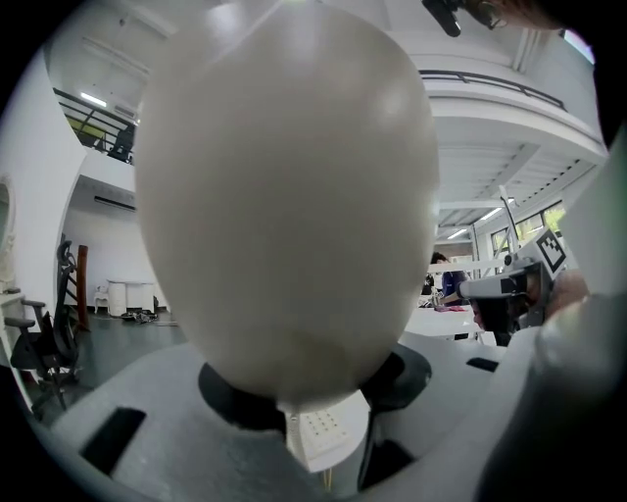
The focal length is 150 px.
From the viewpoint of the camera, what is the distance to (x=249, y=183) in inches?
2.40

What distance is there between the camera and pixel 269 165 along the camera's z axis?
61 mm

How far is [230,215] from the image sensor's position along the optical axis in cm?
6.1

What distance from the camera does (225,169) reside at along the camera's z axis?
0.061 m

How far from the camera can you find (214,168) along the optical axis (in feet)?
0.197

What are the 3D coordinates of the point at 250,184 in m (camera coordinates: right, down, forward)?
(-0.028, -0.030, 0.061)

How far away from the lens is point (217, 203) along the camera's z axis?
0.061m

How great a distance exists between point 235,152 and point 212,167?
14 mm

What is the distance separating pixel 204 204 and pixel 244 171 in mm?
25

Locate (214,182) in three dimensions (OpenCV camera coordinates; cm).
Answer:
(-4.8, -3.3, 6.0)

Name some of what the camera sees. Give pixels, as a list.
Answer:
- handset (285,195)

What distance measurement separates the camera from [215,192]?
6.0 centimetres

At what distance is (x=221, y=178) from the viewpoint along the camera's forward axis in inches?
2.38
